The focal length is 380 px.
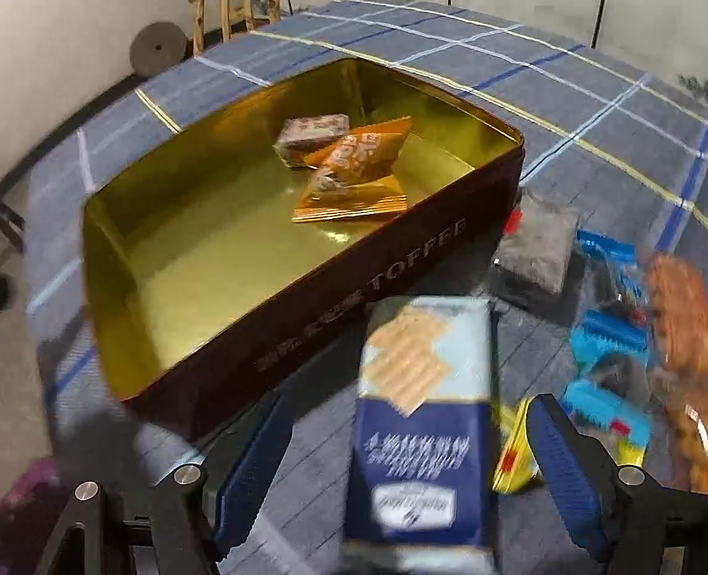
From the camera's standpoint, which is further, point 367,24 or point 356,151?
point 367,24

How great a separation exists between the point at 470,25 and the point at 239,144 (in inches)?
15.86

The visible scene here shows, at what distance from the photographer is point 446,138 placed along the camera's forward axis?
0.777ft

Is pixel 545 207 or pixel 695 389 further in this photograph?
pixel 545 207

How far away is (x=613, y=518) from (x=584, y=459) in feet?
0.059

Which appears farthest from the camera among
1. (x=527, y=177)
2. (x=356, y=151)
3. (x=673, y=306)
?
(x=527, y=177)

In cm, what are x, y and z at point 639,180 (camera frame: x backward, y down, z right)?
(-21.8, -8.3, 21.0)

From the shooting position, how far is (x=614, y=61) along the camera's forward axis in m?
0.356

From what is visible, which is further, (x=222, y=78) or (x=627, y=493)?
(x=222, y=78)

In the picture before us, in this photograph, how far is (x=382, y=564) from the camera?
0.368 ft

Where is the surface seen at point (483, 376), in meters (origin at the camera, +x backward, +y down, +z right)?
(-0.144, 0.036, 0.052)

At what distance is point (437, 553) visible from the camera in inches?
4.29

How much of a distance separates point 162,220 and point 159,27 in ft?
9.850

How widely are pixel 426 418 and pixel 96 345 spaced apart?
0.144 metres

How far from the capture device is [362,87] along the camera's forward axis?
0.919 feet

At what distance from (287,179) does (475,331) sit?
170mm

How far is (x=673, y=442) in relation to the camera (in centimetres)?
11.9

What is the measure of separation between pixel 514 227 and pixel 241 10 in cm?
146.2

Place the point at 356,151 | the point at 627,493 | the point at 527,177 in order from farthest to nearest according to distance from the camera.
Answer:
the point at 527,177 > the point at 356,151 > the point at 627,493

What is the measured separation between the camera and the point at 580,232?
17.3 centimetres

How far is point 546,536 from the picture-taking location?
11.4cm

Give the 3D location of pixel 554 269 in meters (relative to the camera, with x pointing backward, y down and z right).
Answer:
(-0.156, -0.008, 0.091)

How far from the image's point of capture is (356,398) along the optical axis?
0.164 metres
